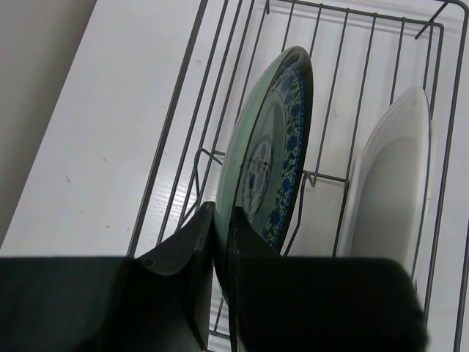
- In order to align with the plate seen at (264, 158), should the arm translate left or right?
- right
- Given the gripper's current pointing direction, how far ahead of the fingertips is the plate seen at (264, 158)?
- about 4.8 cm
